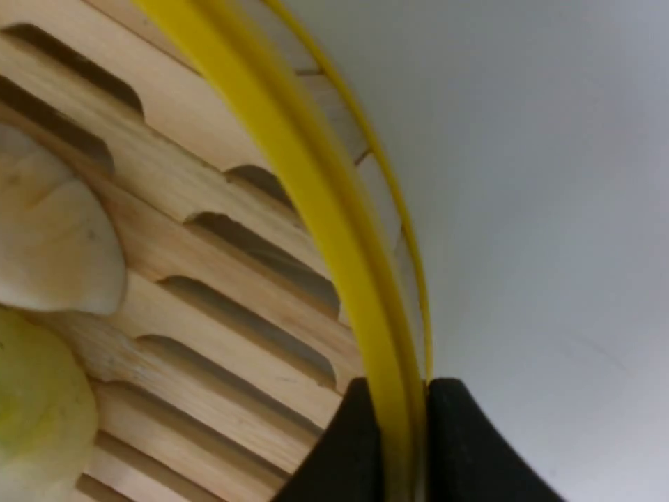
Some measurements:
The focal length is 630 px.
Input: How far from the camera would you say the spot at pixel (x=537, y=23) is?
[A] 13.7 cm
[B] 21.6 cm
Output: [A] 13.7 cm
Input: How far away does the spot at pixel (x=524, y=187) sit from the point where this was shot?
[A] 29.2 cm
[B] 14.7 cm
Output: [B] 14.7 cm
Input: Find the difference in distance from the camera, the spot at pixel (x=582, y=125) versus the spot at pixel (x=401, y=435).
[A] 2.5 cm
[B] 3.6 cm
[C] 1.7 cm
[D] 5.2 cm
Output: [D] 5.2 cm
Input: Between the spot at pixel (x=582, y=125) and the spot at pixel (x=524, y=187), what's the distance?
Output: 1.9 cm
